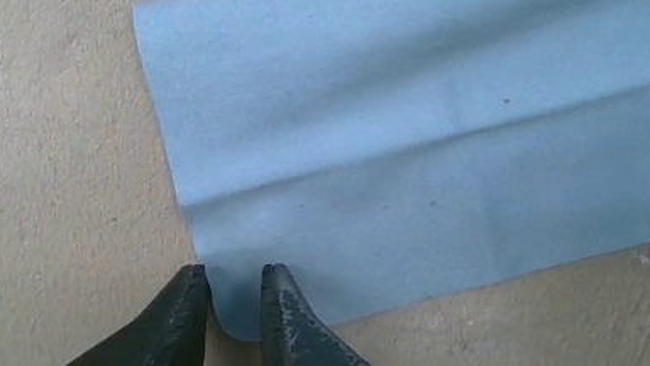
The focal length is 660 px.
> Looking at the image, is the light blue cloth at pixel (415, 127) situated on the gripper's left or right?
A: left
B: right
B
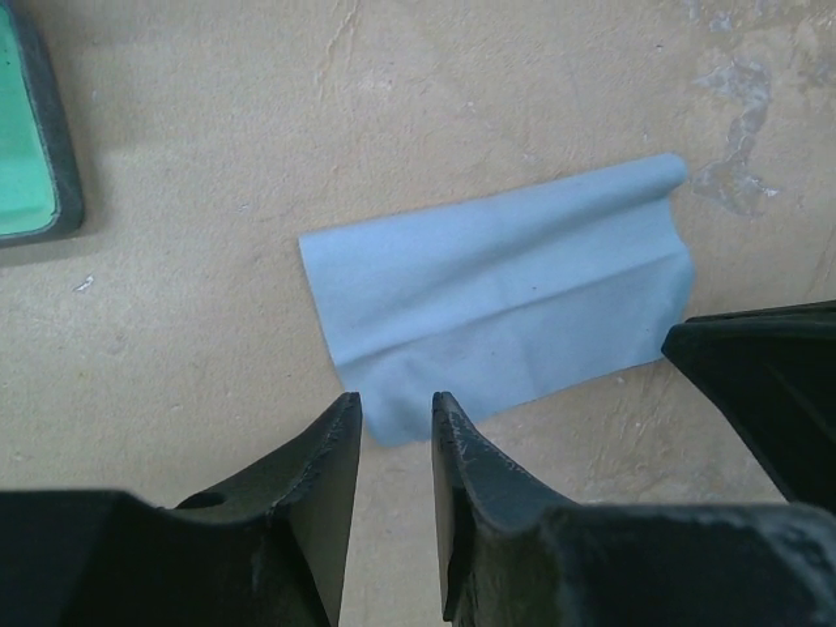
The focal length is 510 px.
> Looking at the image, is the light blue cloth at pixel (506, 299) situated on the gripper's left or right?
A: left
B: right
B
